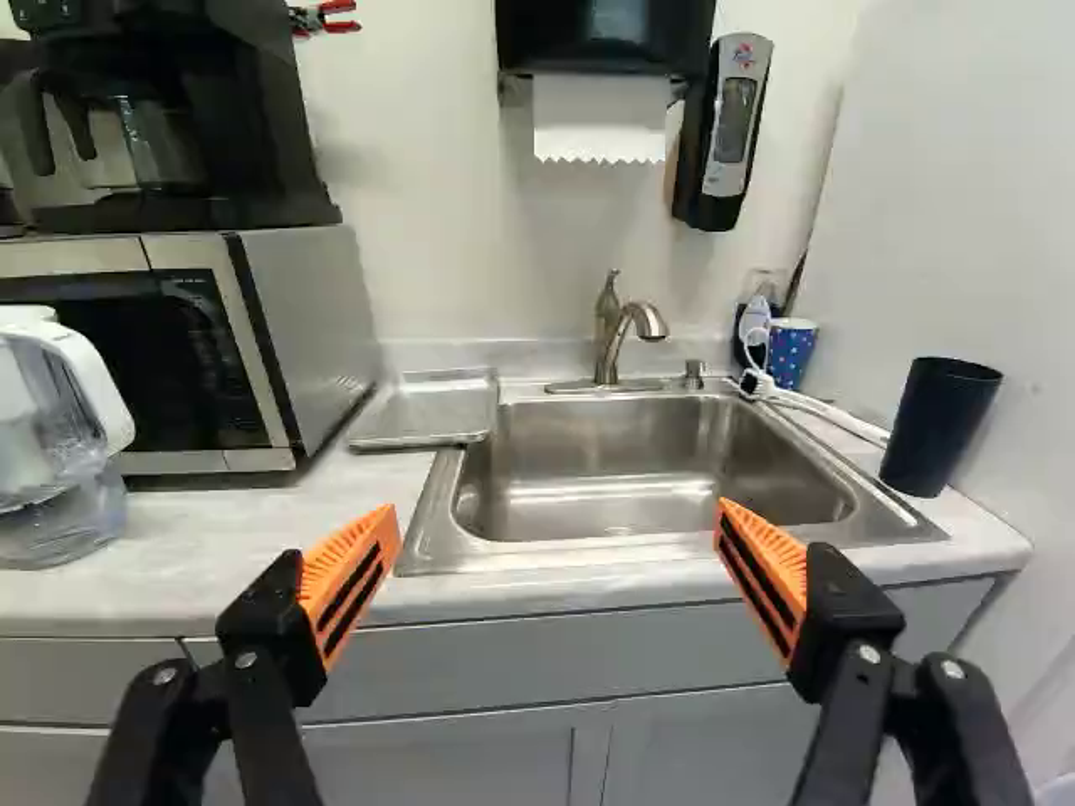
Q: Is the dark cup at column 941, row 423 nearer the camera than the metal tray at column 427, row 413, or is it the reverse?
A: dark cup
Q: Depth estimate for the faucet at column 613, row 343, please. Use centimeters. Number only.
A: 78.2
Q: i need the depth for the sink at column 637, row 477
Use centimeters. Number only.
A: 87.5
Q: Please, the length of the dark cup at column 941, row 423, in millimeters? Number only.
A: 186
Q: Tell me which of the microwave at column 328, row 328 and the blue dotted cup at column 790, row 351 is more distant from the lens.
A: blue dotted cup
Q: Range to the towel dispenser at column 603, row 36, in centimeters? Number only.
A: 52.4
